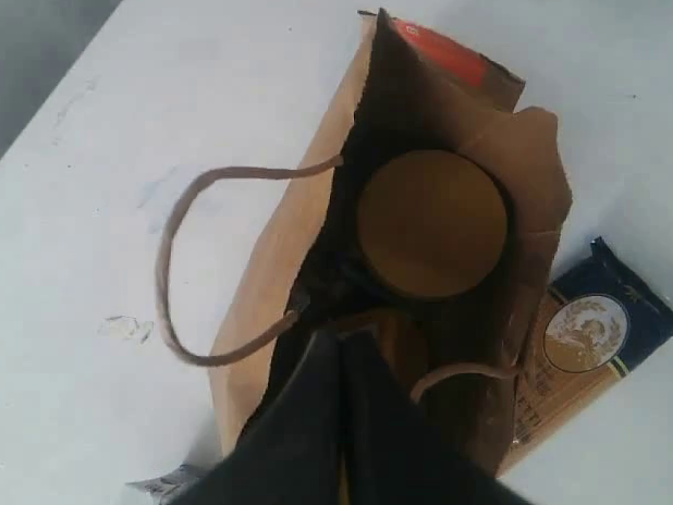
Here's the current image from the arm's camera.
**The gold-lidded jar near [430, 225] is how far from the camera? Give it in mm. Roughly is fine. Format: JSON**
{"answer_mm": 329}

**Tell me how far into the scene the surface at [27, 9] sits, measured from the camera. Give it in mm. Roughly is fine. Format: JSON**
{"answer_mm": 553}

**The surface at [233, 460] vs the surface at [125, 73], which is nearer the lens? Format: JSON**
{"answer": "surface at [233, 460]"}

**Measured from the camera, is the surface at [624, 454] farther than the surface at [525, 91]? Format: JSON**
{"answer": false}

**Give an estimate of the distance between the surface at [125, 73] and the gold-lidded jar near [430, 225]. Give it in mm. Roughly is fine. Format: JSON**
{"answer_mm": 427}

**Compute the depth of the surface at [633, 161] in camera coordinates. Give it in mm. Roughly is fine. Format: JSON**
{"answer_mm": 492}

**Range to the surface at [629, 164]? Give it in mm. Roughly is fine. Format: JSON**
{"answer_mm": 492}

